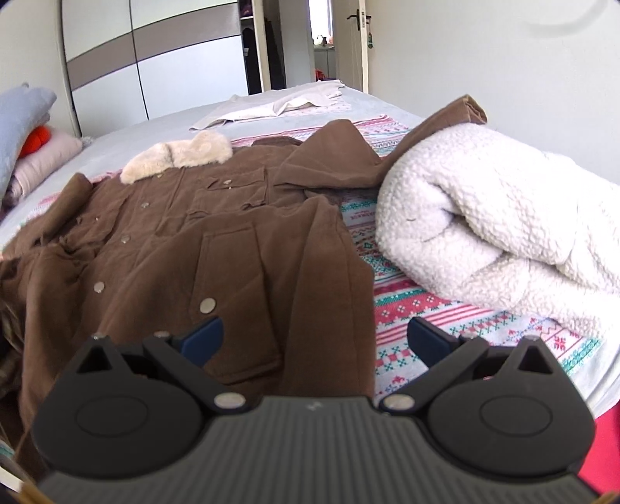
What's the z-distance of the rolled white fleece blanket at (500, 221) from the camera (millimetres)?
approx. 152 millimetres
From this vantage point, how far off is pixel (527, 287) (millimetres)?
approx. 168 millimetres
